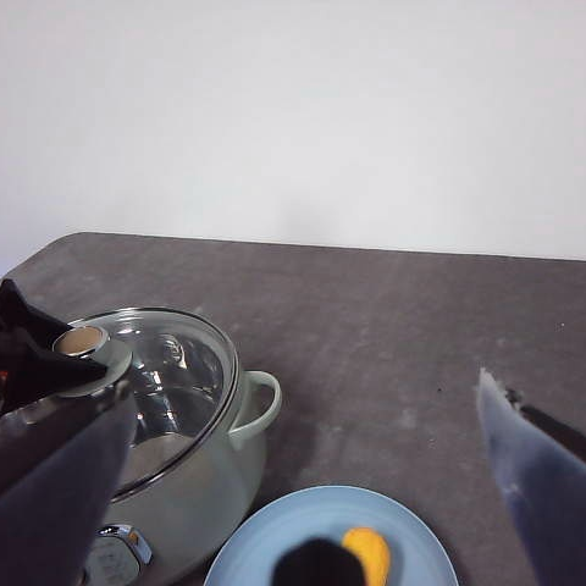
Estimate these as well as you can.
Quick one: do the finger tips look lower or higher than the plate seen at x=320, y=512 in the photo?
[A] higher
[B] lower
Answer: A
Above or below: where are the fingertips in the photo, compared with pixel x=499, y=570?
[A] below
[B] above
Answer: B
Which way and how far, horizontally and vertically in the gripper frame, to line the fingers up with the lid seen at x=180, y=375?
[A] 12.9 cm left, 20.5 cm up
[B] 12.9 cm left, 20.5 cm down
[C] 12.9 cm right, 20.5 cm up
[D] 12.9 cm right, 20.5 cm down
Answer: B
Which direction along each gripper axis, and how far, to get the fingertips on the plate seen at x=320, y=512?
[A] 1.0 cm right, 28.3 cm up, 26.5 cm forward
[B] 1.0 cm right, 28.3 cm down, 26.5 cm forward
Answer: B
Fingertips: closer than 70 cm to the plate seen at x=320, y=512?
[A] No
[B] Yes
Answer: B
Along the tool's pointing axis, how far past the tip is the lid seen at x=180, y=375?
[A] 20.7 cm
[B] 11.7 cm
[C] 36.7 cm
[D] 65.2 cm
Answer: C
